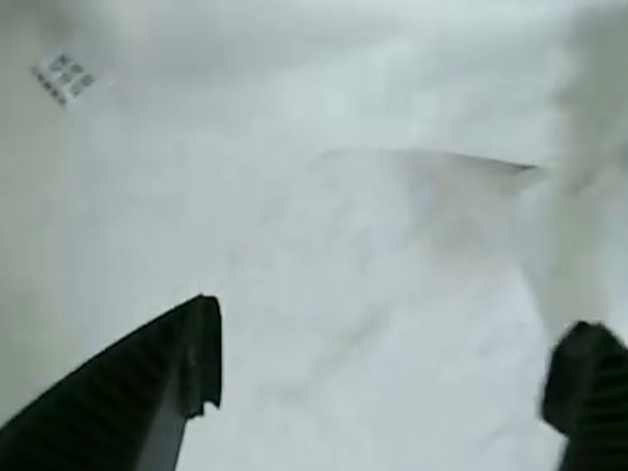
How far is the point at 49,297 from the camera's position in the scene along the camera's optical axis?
0.223 meters

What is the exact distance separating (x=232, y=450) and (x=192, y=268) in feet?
0.222

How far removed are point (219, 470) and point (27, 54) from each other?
0.481 feet

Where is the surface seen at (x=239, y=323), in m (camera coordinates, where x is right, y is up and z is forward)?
(-0.023, -0.027, 0.232)

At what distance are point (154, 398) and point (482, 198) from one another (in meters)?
0.141

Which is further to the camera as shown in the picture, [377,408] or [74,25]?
[377,408]

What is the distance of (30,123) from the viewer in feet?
0.664

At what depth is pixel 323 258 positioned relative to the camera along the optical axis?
22.6 centimetres

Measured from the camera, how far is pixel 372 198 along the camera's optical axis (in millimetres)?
220

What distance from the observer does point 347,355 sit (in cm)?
23.9

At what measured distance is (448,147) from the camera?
0.216 meters

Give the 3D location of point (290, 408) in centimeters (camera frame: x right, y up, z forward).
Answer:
(-0.8, -5.6, 24.5)

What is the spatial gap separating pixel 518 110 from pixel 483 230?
36 millimetres

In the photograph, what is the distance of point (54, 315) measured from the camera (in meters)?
0.225

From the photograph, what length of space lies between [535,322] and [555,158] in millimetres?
53

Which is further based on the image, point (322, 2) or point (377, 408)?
point (377, 408)

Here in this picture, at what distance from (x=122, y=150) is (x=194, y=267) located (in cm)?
4.1

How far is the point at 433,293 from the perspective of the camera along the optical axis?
233 mm

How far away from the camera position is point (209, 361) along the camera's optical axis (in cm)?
13.0

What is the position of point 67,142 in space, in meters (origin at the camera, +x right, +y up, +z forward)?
(-0.069, 0.026, 0.205)
